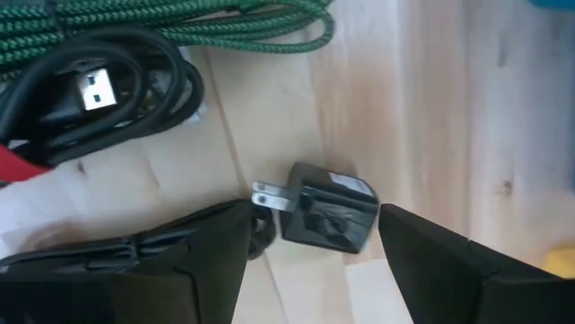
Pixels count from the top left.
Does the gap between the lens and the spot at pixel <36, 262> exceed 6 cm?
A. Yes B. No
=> A. Yes
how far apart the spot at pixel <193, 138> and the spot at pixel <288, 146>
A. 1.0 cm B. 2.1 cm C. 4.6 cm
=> C. 4.6 cm
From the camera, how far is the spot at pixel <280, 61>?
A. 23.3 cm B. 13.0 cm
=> B. 13.0 cm
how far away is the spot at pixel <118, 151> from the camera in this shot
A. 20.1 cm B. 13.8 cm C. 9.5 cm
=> B. 13.8 cm
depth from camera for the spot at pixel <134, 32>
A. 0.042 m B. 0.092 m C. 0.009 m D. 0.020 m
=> B. 0.092 m
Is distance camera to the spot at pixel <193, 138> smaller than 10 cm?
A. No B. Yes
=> A. No
